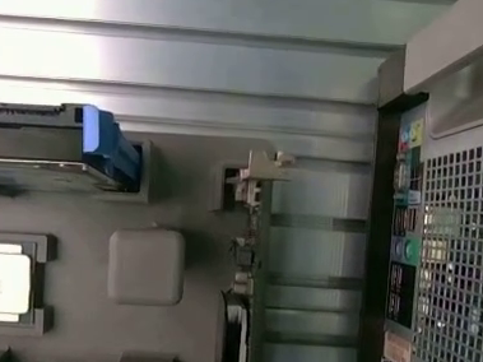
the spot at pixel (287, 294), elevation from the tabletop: 0.0 cm
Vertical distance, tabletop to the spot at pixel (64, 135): 15.7 cm
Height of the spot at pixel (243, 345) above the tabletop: 8.2 cm
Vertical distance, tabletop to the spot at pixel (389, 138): 1.8 cm
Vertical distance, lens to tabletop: 34.0 cm
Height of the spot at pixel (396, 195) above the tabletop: 2.5 cm
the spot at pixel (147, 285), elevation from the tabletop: 14.7 cm
